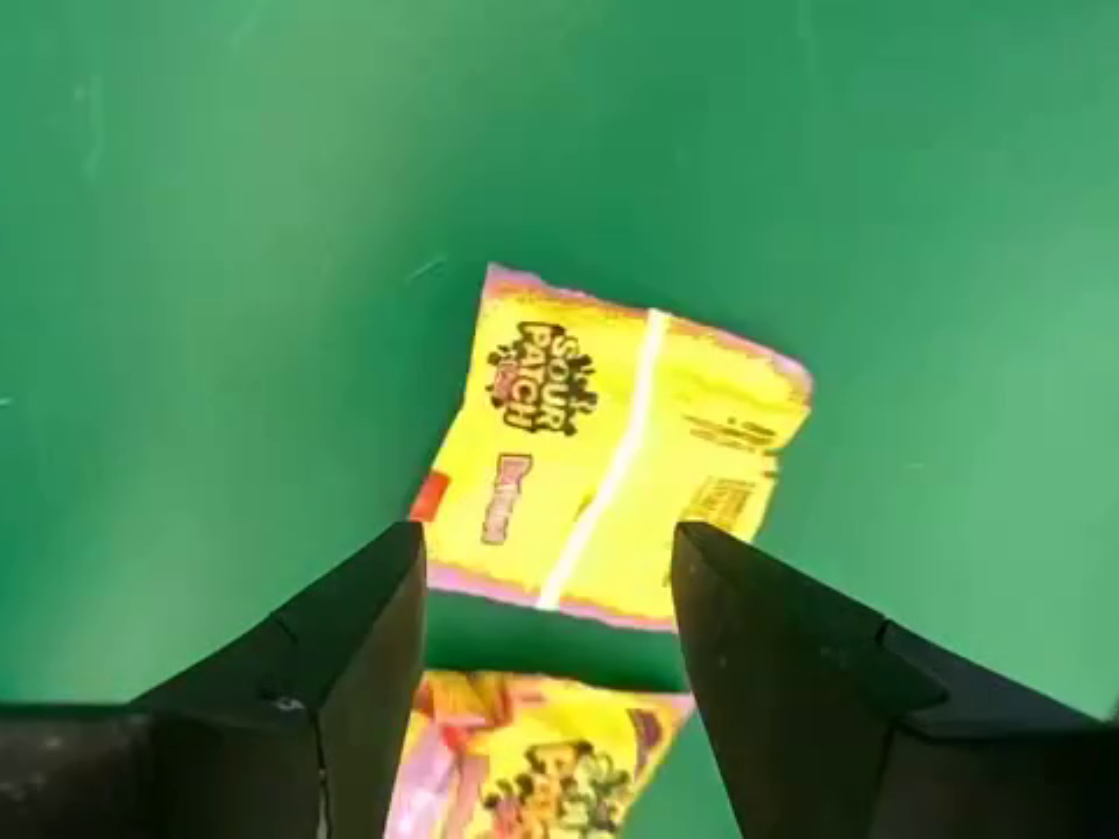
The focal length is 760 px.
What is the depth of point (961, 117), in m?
0.16
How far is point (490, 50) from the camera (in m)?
0.15
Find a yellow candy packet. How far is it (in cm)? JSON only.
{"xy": [630, 416], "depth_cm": 15.8}
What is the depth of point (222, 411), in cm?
16.8
